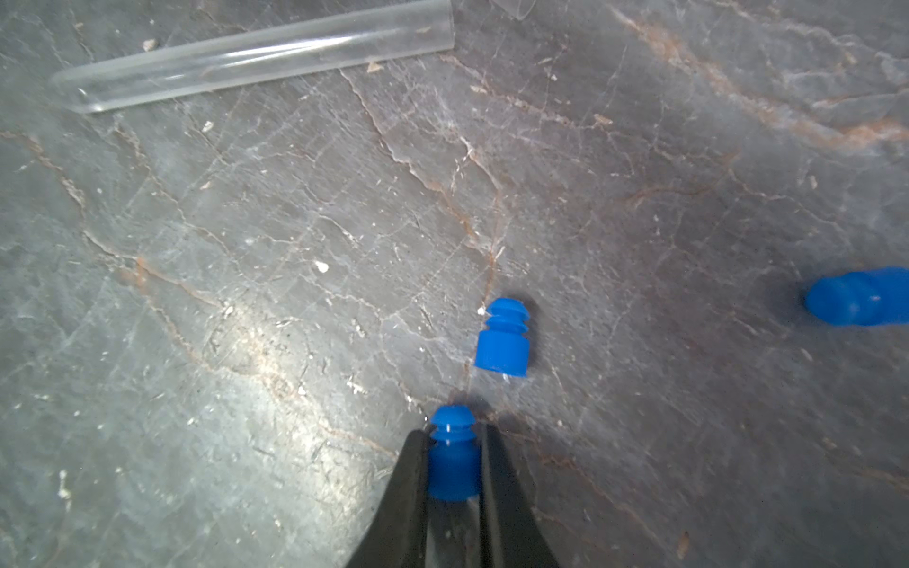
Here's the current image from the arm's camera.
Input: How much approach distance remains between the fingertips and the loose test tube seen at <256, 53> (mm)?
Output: 88 mm
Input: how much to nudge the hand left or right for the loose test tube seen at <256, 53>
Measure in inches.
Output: 3.1 in to the left
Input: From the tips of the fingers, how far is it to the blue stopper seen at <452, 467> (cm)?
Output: 0.9 cm
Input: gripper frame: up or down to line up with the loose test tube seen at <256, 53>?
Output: up
